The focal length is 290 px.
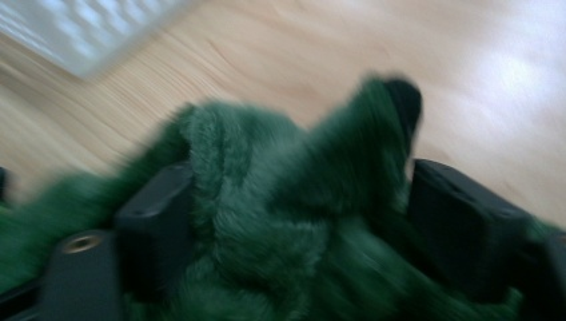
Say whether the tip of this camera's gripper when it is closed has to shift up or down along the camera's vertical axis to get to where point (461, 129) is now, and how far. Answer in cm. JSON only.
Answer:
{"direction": "up", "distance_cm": 2.5}

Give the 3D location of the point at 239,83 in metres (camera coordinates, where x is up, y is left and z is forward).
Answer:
(0.053, 0.030, 0.201)

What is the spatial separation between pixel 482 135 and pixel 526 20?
0.13 metres

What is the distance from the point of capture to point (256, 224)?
0.10m

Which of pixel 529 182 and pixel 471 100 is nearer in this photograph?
pixel 529 182

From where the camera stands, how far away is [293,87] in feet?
0.65

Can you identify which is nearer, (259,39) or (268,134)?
(268,134)

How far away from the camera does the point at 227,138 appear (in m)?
0.12

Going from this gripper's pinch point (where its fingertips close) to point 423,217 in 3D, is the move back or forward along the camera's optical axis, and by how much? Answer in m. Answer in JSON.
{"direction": "back", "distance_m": 0.027}

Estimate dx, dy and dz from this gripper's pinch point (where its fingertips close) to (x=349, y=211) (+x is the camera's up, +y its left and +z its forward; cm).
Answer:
(-1.4, -1.7, 0.2)

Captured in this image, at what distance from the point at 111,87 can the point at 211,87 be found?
72 millimetres

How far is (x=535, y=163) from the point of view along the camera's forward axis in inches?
6.36

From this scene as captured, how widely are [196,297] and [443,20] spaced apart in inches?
10.09

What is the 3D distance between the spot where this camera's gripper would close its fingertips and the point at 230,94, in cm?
10.8

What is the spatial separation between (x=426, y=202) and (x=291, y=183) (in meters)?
0.05

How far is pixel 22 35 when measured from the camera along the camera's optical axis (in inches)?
7.82

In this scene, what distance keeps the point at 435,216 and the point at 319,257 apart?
0.143 feet

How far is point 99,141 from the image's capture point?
0.18 m

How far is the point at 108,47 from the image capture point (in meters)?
0.20

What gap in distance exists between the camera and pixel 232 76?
0.20 m

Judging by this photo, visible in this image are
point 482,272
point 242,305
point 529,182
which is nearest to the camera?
point 482,272

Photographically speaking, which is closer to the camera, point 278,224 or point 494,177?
point 278,224

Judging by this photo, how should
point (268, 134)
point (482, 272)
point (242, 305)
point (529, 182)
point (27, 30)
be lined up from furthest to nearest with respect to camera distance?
point (27, 30) > point (529, 182) > point (268, 134) > point (242, 305) > point (482, 272)

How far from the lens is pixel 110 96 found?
0.656ft

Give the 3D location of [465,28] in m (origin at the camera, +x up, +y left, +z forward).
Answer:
(0.101, -0.141, 0.222)

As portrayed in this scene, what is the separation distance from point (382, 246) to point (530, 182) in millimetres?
114

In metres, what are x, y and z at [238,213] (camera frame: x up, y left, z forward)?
(-0.019, 0.016, 0.103)
